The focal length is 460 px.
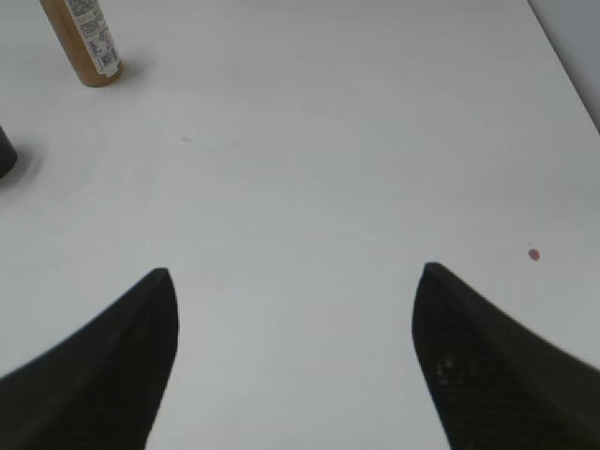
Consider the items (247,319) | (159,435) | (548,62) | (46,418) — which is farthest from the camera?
(548,62)

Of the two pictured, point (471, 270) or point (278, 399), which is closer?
point (278, 399)

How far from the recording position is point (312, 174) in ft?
1.399

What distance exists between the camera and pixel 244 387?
1.041 ft

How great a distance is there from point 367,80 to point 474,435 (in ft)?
1.496

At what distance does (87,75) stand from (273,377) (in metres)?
0.378

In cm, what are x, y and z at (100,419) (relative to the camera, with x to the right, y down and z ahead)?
(-3.3, 3.5, 7.6)

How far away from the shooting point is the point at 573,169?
42.0 centimetres

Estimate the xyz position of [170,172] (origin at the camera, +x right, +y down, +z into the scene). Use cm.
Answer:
(-12.4, -3.3, 43.3)

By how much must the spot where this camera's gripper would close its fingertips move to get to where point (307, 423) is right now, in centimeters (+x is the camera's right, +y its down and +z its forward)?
(0.4, 11.5, 18.2)

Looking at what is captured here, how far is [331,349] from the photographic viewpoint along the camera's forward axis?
1.083 feet

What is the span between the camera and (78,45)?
47.1 centimetres

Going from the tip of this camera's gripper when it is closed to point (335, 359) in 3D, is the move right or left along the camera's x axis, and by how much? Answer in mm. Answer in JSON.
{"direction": "right", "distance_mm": 25}

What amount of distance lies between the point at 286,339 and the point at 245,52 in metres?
0.349

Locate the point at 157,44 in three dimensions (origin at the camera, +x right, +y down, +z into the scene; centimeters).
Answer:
(-17.2, -19.5, 55.4)

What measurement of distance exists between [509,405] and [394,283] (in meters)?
0.287

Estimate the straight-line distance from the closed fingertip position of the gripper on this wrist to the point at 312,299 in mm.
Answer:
237

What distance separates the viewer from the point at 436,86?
1.618 feet

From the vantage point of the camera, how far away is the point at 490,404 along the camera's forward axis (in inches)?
3.23

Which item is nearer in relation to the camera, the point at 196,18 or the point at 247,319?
the point at 247,319

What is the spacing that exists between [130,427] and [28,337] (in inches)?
12.13

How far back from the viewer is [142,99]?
0.496 metres

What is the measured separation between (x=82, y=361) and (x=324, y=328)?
0.276 metres

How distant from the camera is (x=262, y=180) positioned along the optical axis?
424mm

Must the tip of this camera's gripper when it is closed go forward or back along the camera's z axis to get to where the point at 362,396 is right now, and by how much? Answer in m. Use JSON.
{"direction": "forward", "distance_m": 0.190}

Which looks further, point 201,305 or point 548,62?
point 548,62

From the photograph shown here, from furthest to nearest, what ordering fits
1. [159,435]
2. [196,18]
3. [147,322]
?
[196,18] → [159,435] → [147,322]
